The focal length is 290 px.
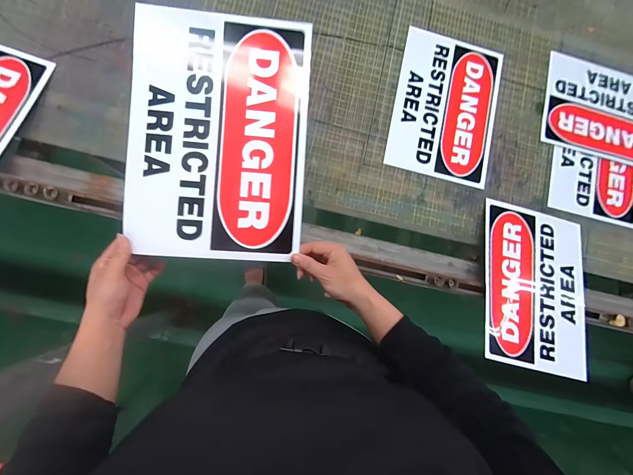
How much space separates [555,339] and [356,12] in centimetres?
87.5

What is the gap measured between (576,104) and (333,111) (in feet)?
2.11

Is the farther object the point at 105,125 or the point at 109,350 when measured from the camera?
the point at 105,125

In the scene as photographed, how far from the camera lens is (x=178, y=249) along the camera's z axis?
40.8 cm

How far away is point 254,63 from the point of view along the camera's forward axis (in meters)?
0.43

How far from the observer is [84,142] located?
0.57 meters

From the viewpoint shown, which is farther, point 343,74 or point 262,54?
point 343,74

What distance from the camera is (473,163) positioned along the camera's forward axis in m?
0.69

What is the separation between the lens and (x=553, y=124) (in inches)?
28.73

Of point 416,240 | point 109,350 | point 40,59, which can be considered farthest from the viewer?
point 416,240

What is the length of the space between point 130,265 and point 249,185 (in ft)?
0.70

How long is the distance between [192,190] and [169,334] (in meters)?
1.07

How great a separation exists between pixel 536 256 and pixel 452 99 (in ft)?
1.38

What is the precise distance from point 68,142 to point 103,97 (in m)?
0.12

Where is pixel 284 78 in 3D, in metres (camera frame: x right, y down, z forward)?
(-0.047, -0.238, 0.430)

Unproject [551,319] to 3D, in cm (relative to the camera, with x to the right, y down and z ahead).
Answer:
(51.3, 17.8, 62.7)

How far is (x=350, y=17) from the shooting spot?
2.258 feet

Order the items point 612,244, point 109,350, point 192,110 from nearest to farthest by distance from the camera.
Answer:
point 109,350 < point 192,110 < point 612,244

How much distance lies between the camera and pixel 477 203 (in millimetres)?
677

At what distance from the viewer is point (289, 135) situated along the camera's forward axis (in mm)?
431

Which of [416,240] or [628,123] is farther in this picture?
[416,240]

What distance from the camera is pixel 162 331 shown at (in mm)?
1230

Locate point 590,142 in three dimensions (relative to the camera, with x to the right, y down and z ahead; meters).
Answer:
(0.709, -0.246, 0.743)
